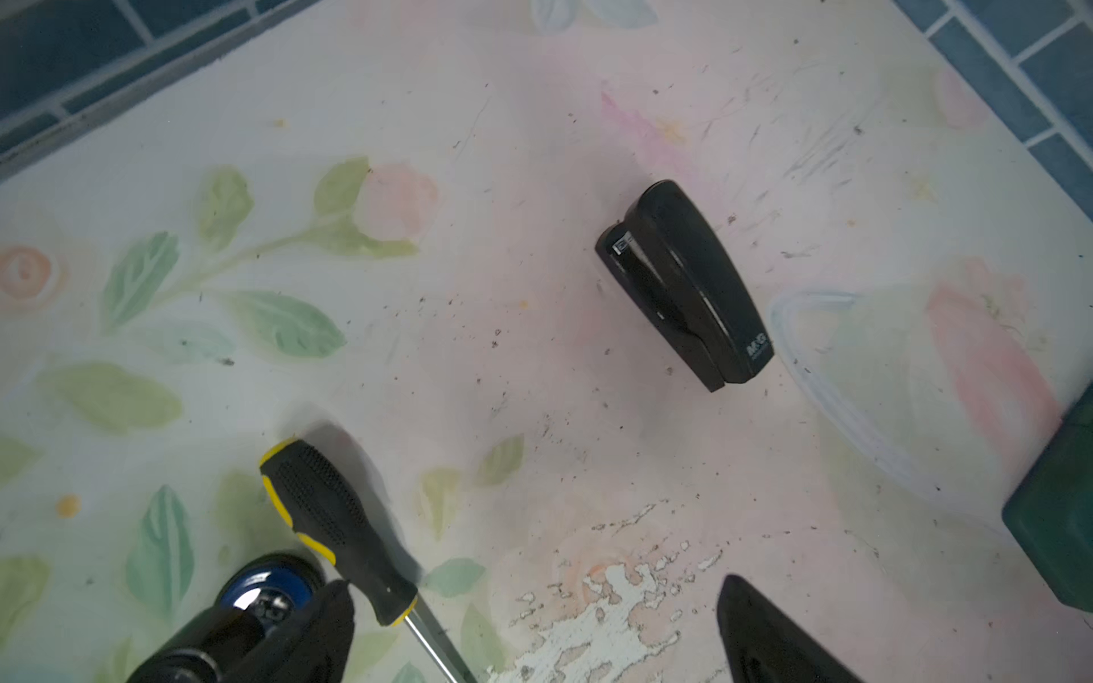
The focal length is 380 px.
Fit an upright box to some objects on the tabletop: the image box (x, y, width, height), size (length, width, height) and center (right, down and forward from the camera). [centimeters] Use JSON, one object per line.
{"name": "black stapler", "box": [597, 180, 177, 212], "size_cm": [9.8, 3.1, 4.5], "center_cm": [7.1, -2.3, 20.2]}

